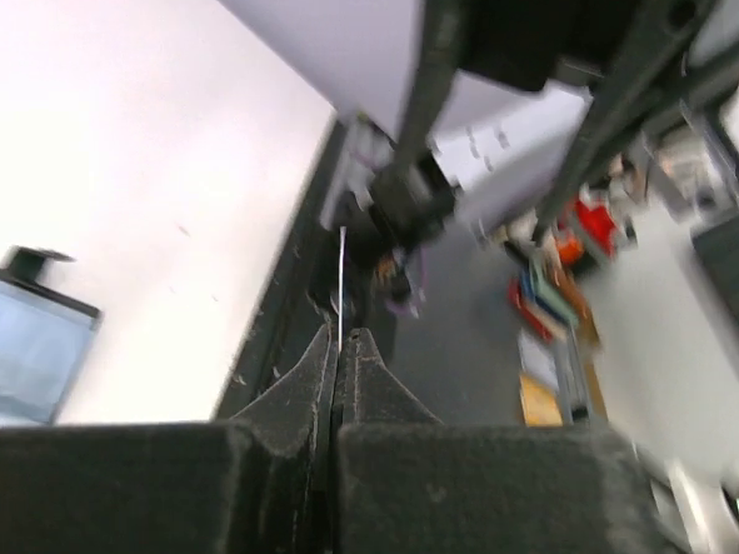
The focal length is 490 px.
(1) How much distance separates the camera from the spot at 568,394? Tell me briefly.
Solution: Looks like 78.4cm.
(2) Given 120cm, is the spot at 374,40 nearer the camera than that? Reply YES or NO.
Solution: YES
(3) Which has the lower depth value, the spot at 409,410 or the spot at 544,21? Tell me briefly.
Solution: It's the spot at 409,410.
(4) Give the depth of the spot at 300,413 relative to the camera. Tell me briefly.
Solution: Estimated at 8.2cm.
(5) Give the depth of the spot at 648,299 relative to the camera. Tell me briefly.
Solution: Looks like 272.1cm.
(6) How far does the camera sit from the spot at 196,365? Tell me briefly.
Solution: Around 36.5cm.
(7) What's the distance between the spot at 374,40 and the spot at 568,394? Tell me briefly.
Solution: About 61.9cm apart.
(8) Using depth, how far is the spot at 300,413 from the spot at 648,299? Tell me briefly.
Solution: Around 307.7cm.
